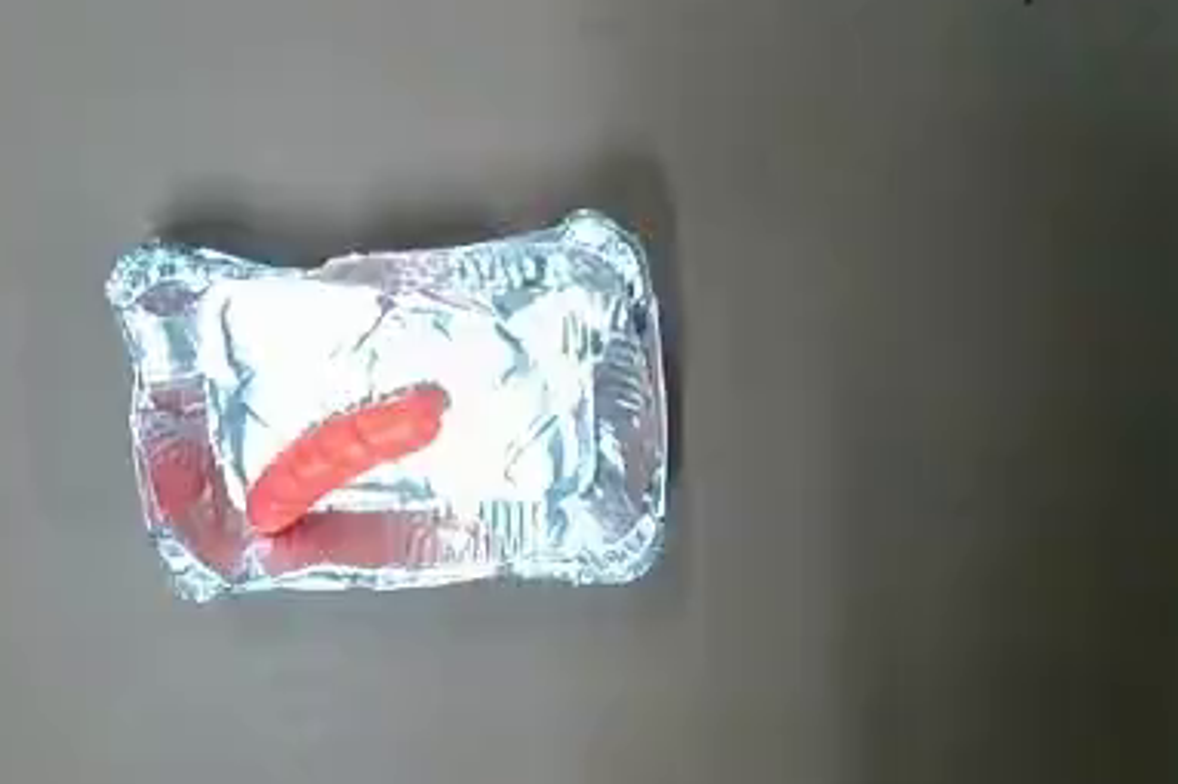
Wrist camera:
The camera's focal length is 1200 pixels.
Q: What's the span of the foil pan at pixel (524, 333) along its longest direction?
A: around 22.9 centimeters
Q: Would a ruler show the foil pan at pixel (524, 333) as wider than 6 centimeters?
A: yep
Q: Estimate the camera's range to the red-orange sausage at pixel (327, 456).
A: Estimated at 53.2 centimeters.
